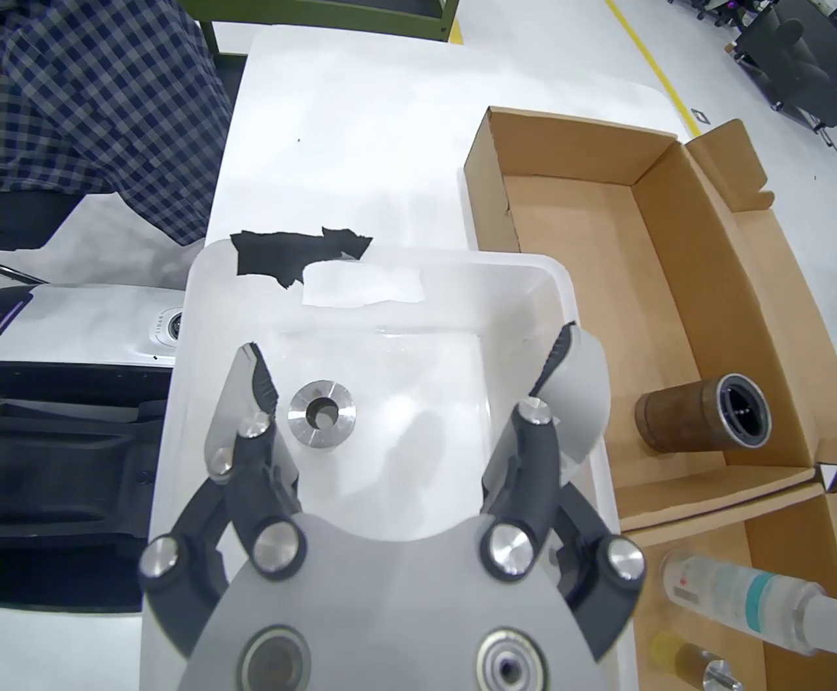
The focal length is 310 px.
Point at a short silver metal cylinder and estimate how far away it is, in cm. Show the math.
Position in the image: (321, 413)
Edges: (288, 414), (356, 414)
Apparent size = 356 - 288 = 68 px
Physical size ~ 3.8 cm
Distance from the camera = focal length * physical size / apparent size = 310 * 3.8 / 68 = 17.3 cm
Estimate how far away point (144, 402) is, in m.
0.511
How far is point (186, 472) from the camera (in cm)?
12.2
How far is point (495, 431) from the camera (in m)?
0.237
